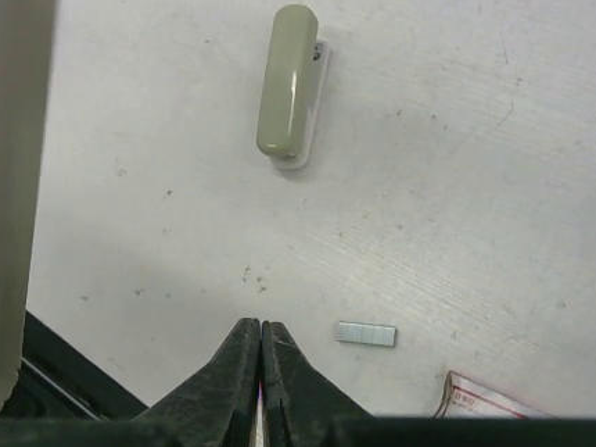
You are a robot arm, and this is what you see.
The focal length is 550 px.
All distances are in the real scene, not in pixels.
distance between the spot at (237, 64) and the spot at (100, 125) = 13 centimeters
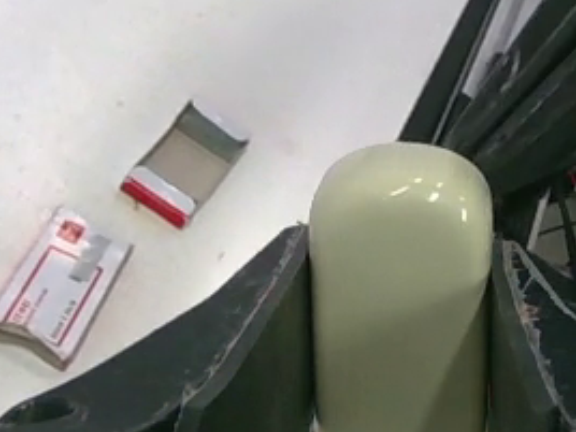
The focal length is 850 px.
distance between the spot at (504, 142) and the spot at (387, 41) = 43 centimeters
